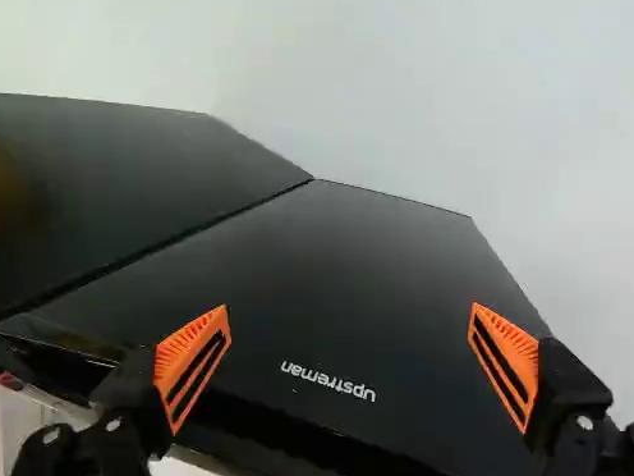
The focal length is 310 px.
How far into the scene is the spot at pixel 253,179, counting from the camera? Answer in centimetres.
Answer: 66.1
How far is the spot at pixel 343,287 from me, looking through this camera? Answer in centimetres.
Answer: 32.6
Next: depth of the spot at pixel 61,64 minus depth of the spot at pixel 425,381. Answer in centimetres.
Answer: 88.0
which one is more distant the spot at pixel 182,7 or the spot at pixel 37,330
Answer: spot at pixel 182,7
So how far away from us is the spot at pixel 340,275 in this picture? Answer in centimetres.
Answer: 35.1
Next, the distance between the spot at pixel 253,179 and the spot at pixel 343,287. Answer in centimetres.
Answer: 40.9
